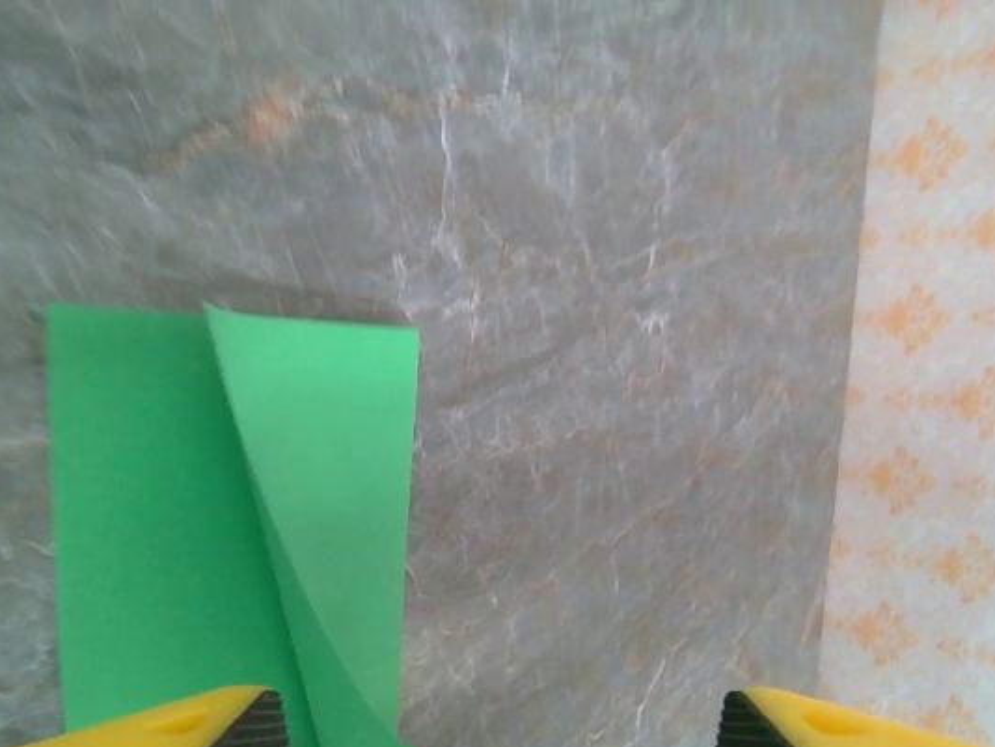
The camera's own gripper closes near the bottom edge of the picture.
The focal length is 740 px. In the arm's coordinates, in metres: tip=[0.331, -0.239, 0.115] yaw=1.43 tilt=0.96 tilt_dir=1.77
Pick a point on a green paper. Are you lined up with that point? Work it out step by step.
Green paper: pixel (233, 446)
Where the gripper would land if it went straight down: (114, 565)
Offset right in the image ≈ 0.031 m
Offset up in the image ≈ 0.022 m
Image right, in the arm's axes = (cos(yaw), sin(yaw)) = (cos(1.43), sin(1.43)) = (0.140, 0.990)
Image up, in the arm's axes = (-sin(yaw), cos(yaw)) = (-0.990, 0.140)
Move = offset right * image right + offset up * image up = 0.031 * (0.140, 0.990) + 0.022 * (-0.990, 0.140) = (-0.017, 0.034) m
New position = tip + move = (0.331, -0.239) + (-0.017, 0.034) = (0.314, -0.205) m
Length of the move = sqrt((-0.017)^2 + 0.034^2) = 0.038 m
Lined up (within 0.02 m)? 0.038 >= 0.02, so no
